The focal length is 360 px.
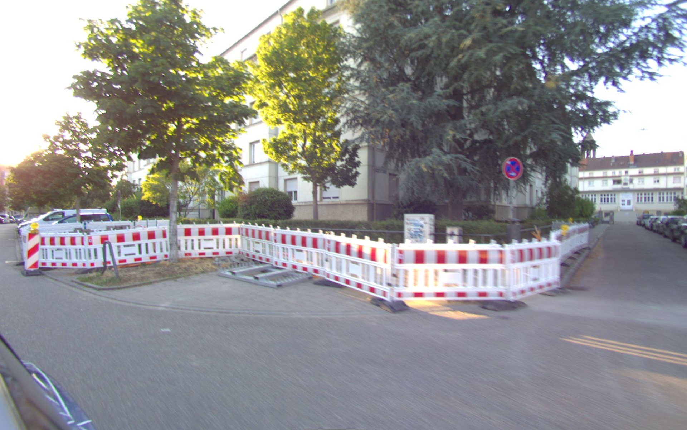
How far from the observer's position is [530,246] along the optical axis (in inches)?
267

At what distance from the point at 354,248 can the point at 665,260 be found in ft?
38.2

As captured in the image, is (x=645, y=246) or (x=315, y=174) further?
(x=645, y=246)

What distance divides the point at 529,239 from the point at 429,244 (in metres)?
3.15

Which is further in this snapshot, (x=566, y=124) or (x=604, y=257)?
(x=604, y=257)

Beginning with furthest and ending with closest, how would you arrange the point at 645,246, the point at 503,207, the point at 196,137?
the point at 503,207, the point at 645,246, the point at 196,137

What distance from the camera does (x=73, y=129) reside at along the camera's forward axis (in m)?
18.5

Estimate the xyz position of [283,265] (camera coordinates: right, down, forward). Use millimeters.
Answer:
(-1405, 1290, 9187)

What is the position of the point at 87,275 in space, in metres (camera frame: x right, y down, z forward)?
(-6.53, 1.57, 9.29)

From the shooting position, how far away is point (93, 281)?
8455mm

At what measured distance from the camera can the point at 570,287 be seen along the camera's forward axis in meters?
8.23

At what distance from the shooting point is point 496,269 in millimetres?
6401

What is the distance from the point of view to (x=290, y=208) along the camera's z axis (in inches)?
745

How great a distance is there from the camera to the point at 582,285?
8.43 metres

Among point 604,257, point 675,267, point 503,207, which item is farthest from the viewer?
point 503,207

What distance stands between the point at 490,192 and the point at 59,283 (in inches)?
647

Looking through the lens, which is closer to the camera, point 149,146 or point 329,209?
point 149,146

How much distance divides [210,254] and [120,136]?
4.05 meters

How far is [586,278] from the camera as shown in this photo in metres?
9.43

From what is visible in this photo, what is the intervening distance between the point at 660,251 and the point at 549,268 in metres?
12.2

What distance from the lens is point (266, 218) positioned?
60.3ft

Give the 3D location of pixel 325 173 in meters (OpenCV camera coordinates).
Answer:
(-0.60, -1.87, 17.17)

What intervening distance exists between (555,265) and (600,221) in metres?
75.3
